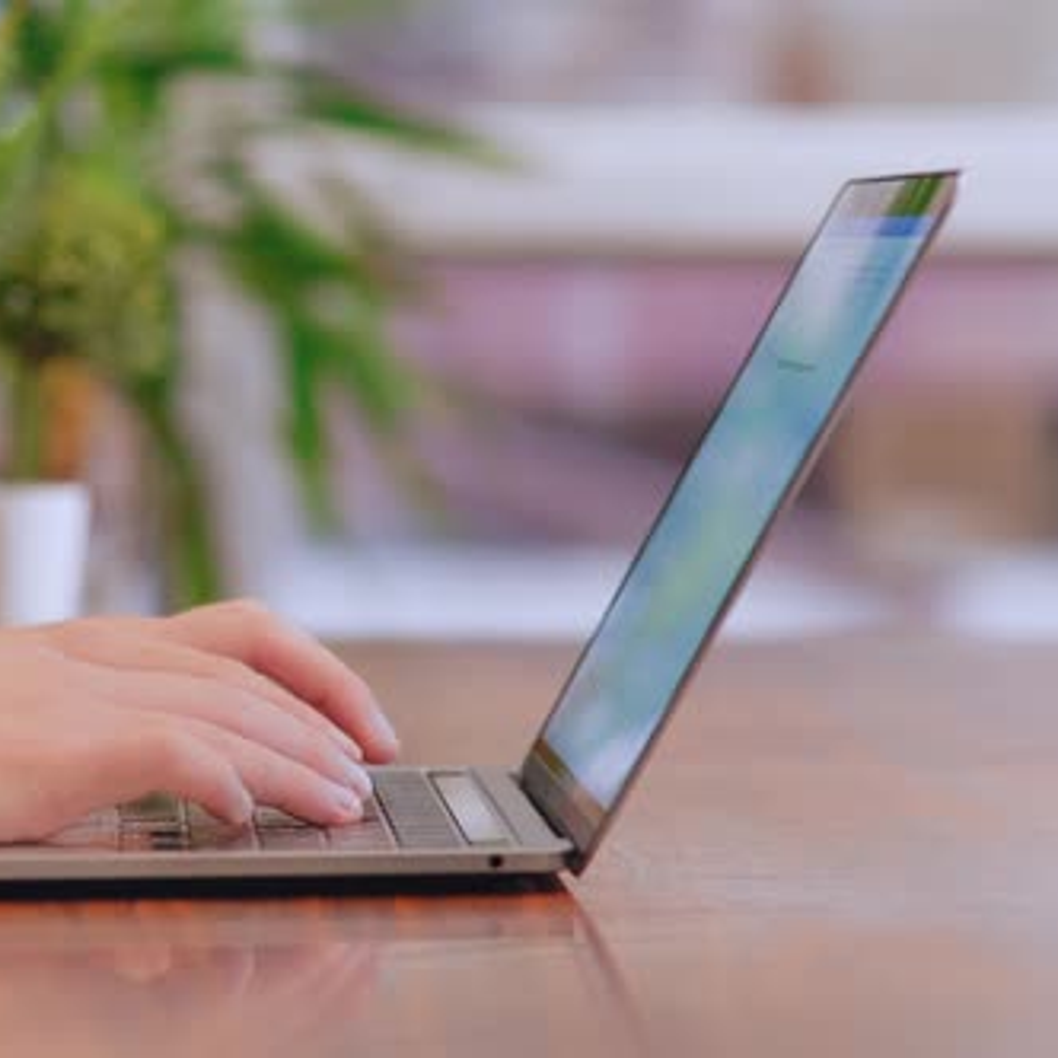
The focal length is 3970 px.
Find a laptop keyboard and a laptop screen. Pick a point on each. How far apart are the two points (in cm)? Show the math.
Laptop keyboard: at (272, 826), depth ≈ 111.5 cm
Laptop screen: at (728, 501), depth ≈ 109.9 cm
Gap in the image plane ≈ 15.5 cm
Depth gap = 111.5 - 109.9 = 1.6 cm
Total distance = √(gap in the image plane² + depth gap²) = √(15.5² + 1.6²) = 15.6 cm
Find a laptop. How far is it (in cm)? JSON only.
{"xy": [603, 670], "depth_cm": 116.3}
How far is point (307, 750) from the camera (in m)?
1.11
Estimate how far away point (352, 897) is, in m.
1.06
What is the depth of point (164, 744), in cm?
106.6
